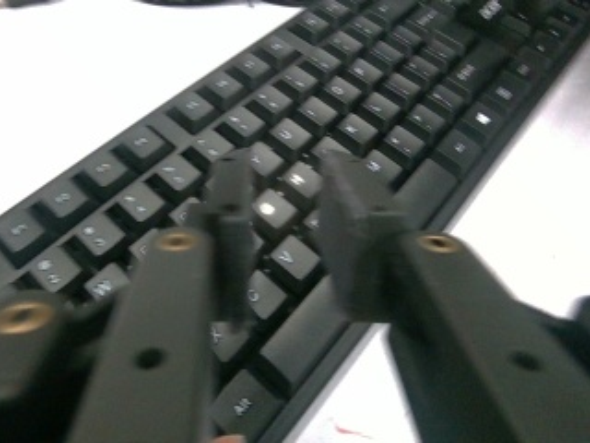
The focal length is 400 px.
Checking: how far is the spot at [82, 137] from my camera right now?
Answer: 18.3 centimeters
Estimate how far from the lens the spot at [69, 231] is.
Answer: 14.0 centimeters
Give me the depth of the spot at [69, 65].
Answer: 20.6 centimeters
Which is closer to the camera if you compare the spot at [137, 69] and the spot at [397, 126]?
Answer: The spot at [397, 126]
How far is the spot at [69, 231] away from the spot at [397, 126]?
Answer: 14.3 centimeters
